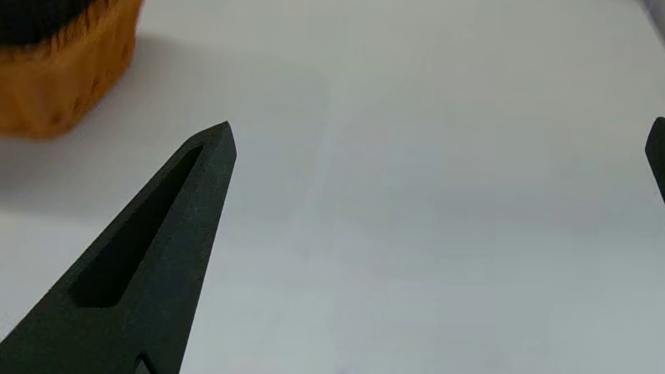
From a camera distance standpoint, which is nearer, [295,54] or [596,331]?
[596,331]

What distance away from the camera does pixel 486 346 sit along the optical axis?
330 millimetres

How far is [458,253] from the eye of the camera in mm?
378

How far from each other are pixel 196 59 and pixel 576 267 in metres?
0.356

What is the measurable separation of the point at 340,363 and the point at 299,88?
0.821 ft

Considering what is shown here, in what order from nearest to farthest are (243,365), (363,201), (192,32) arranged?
(243,365)
(363,201)
(192,32)

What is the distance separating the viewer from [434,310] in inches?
13.47

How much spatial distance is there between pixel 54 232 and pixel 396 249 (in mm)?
220

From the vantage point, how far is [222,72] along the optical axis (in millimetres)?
467

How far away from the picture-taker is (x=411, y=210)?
396mm

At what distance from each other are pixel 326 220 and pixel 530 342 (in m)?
0.154

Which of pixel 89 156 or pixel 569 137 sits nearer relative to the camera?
pixel 89 156

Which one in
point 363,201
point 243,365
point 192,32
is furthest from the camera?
point 192,32

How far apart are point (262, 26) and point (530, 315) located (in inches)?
14.17

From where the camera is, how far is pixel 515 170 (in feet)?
1.474

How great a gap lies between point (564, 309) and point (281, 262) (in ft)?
0.629

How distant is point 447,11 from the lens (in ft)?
2.049

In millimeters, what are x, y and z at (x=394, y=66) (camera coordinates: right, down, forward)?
(60, -116, 523)

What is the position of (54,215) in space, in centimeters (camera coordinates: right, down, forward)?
(-17.6, 1.8, 33.9)

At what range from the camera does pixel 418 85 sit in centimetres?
50.7

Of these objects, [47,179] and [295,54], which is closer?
[47,179]

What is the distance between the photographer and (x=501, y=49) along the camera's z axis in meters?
0.587

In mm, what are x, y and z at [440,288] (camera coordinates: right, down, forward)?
(71, 67, 355)
